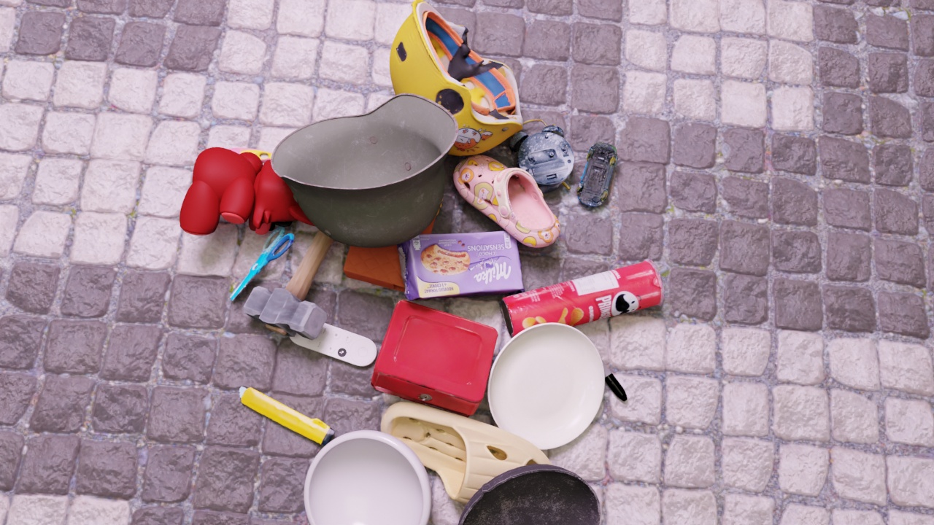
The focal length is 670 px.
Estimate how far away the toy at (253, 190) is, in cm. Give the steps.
Edges: (180, 224), (311, 223)
Actual span parallel to the image plane ≈ 19.4 cm
Span in pixels = √((311 - 180)² + (224 - 223)²) = 131 px
Depth = focal length × actual span / span in pixels = 670 × 19.4 / 131 = 99.2 cm
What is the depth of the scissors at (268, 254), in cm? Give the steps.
Edges: (283, 225), (231, 301)
Actual span parallel to the image plane ≈ 13.7 cm
Span in pixels = √((283 - 231)² + (301 - 225)²) = 92 px
Depth = focal length × actual span / span in pixels = 670 × 13.7 / 92 = 99.8 cm
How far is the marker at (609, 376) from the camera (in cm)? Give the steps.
Edges: (584, 337), (627, 400)
Actual span parallel to the image plane ≈ 11.5 cm
Span in pixels = √((627 - 584)² + (400 - 337)²) = 76 px
Depth = focal length × actual span / span in pixels = 670 × 11.5 / 76 = 101.4 cm
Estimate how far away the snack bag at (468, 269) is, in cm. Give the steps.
Edges: (400, 269), (520, 260)
Actual span parallel to the image plane ≈ 17.6 cm
Span in pixels = √((520 - 400)² + (269 - 260)²) = 120 px
Depth = focal length × actual span / span in pixels = 670 × 17.6 / 120 = 98.3 cm
